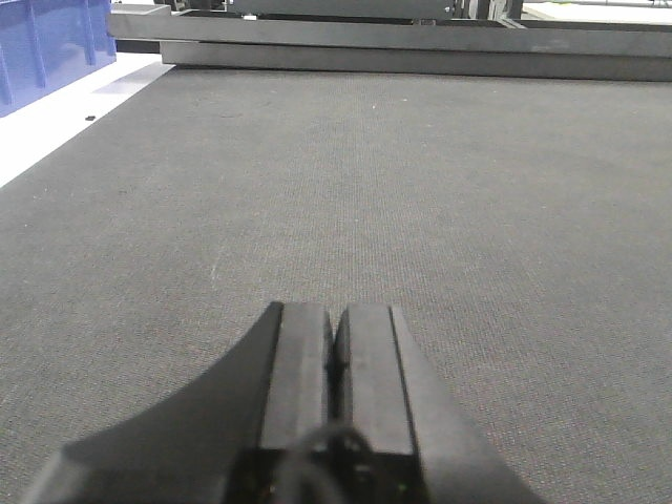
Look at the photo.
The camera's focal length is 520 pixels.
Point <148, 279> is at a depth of 0.358 m.
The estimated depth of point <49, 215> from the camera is 0.444 m.
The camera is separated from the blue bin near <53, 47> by 0.827 m.
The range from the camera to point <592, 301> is 0.348 m.
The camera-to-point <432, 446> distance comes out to 0.073 m.
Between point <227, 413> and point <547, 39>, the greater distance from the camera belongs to point <547, 39>.
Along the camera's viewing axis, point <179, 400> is 0.079 m out.
